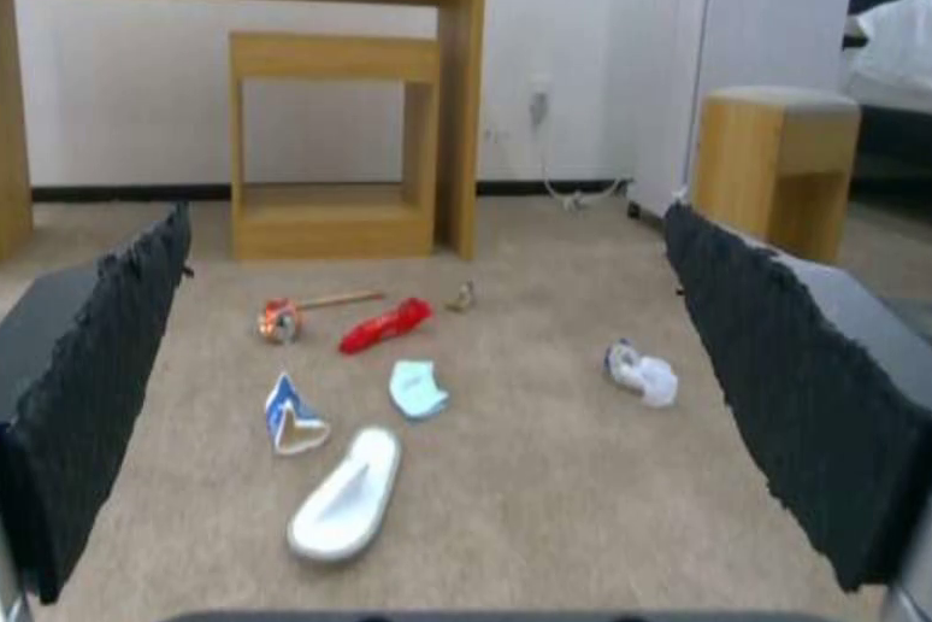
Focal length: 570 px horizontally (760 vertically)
### Is the slipper at (335,521) more than 22 centimeters wide, edge to edge?
No.

